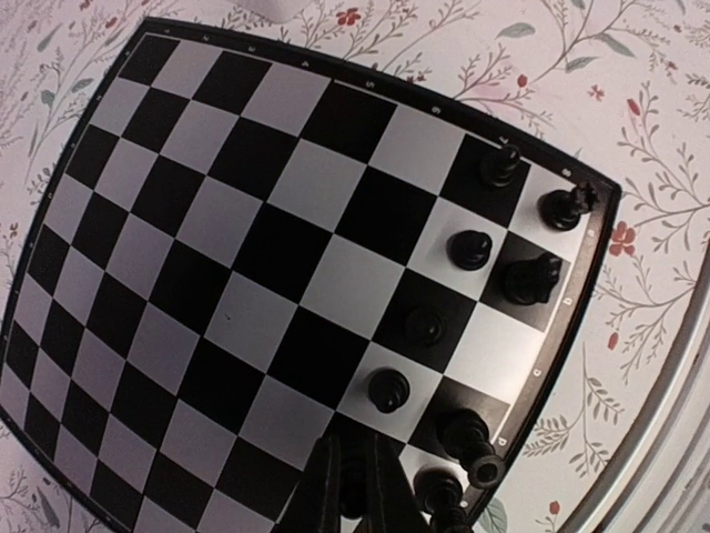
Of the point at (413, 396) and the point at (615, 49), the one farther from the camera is the point at (615, 49).
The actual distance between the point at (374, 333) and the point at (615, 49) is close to 0.214 m.
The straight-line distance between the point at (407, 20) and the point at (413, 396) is 0.187 m.
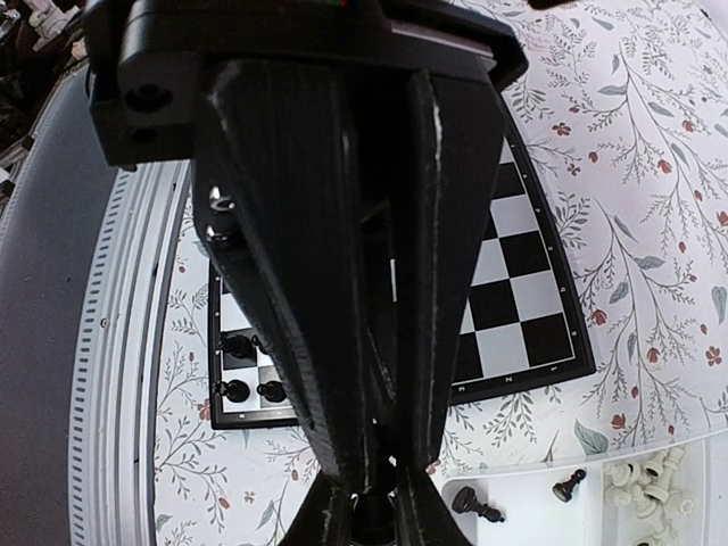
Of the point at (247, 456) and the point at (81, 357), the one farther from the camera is the point at (81, 357).
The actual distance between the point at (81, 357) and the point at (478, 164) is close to 0.446 m.
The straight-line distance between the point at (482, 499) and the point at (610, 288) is 0.178 m.
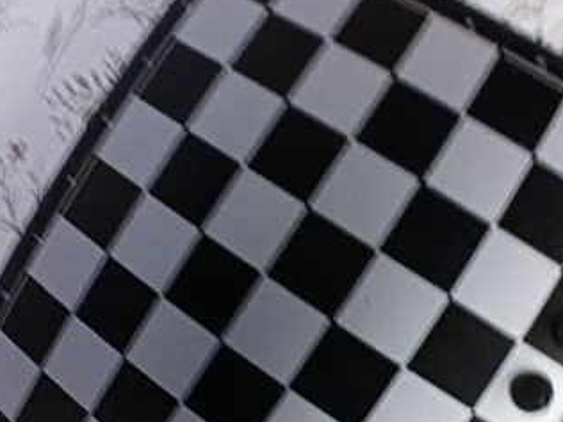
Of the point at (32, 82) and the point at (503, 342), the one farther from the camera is the point at (32, 82).
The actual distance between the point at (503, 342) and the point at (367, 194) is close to 0.076 m.
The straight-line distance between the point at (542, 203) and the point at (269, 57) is 0.126 m.
